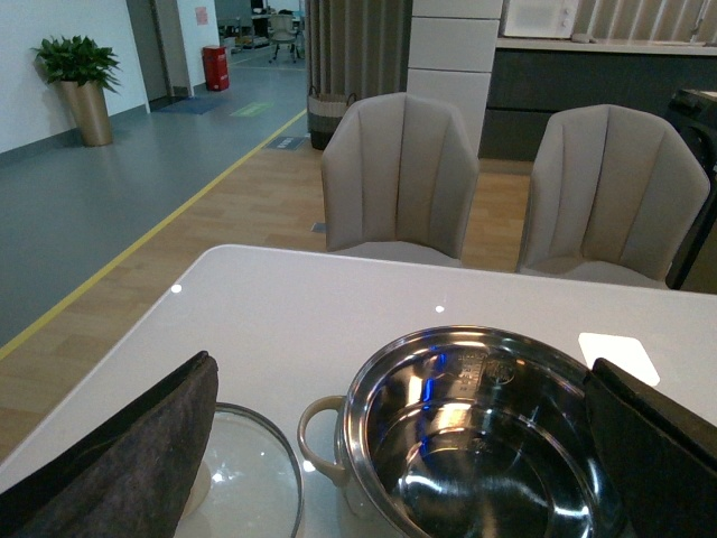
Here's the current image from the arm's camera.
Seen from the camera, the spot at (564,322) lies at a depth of 693 mm.
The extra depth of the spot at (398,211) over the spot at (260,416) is 984 mm.
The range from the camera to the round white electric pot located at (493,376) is 433 mm.
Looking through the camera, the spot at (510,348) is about 428 mm away.
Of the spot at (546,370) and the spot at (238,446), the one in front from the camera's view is the spot at (546,370).
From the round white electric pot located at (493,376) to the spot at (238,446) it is 281 mm.
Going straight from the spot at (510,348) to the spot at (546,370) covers 37 mm.
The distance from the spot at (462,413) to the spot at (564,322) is 340 mm.
